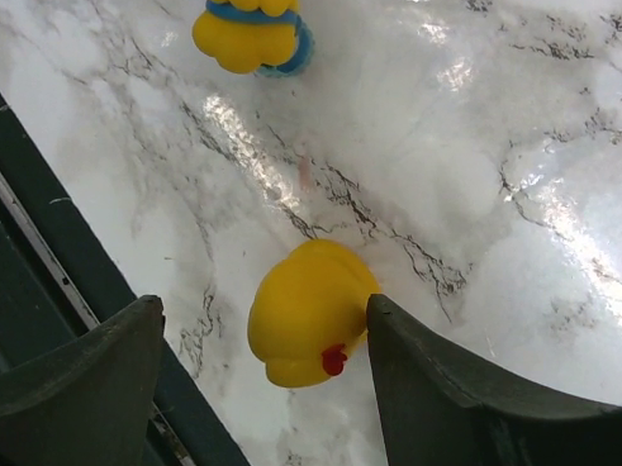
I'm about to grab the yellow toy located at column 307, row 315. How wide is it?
3.5 cm

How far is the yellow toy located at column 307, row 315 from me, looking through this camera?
14.3 cm

